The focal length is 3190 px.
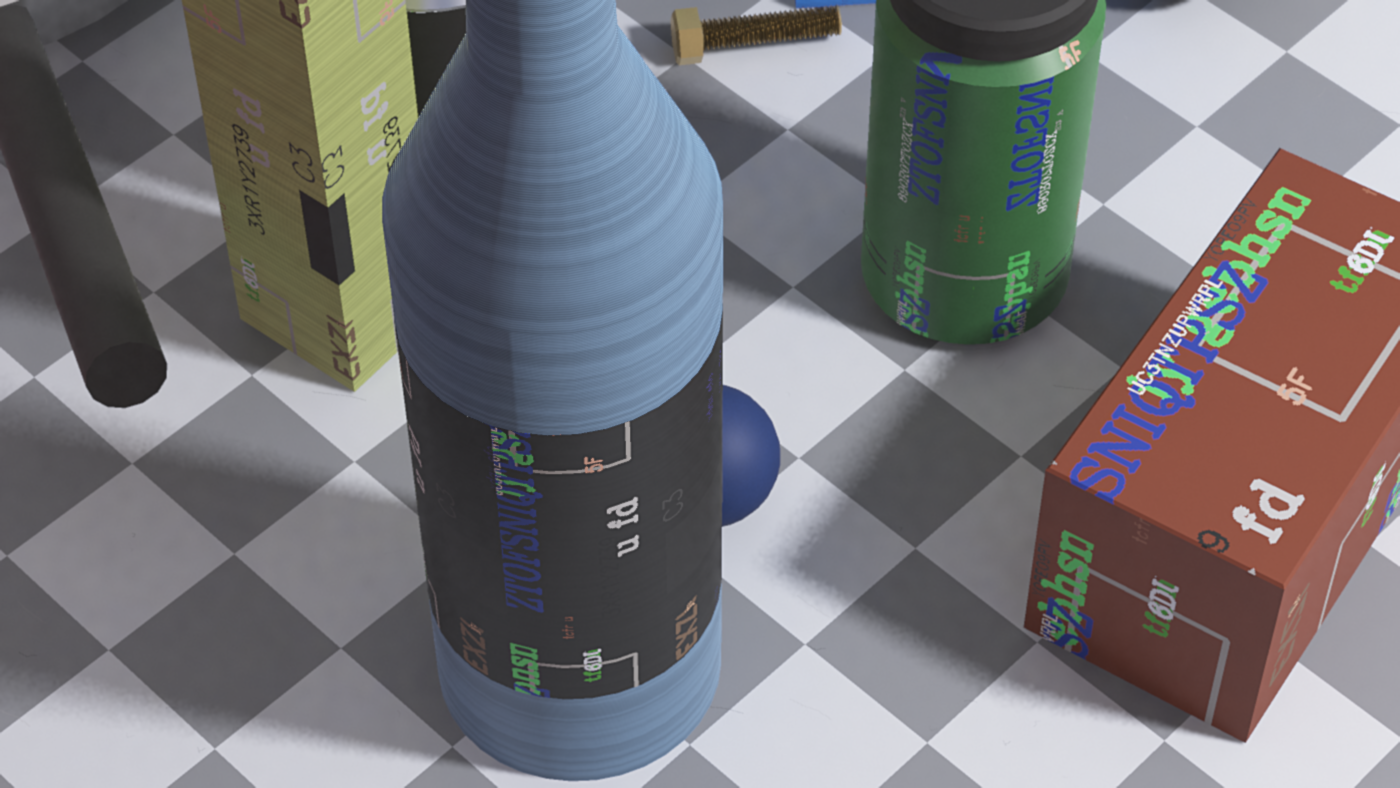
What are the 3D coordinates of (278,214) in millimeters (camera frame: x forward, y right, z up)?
(868, -115, 49)

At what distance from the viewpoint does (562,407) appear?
0.706 m

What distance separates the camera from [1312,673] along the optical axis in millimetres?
852

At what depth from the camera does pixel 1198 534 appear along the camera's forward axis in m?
0.790

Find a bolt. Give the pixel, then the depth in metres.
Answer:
(747, 29), 0.985 metres

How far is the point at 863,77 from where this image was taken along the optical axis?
987 mm

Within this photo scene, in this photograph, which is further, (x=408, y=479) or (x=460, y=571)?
(x=408, y=479)

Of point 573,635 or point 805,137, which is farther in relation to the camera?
point 805,137

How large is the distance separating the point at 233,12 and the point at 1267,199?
0.916 ft

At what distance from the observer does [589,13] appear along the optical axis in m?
0.646

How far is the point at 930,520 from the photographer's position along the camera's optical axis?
2.898 ft

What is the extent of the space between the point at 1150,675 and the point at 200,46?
0.300m

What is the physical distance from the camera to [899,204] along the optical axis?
2.889ft

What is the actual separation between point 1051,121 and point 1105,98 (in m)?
0.140

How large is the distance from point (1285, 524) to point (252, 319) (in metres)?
0.309

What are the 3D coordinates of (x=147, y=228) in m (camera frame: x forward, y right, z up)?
(0.950, -0.165, 0.049)

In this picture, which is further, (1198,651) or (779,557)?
(779,557)

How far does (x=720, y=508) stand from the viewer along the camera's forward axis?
79.2 cm
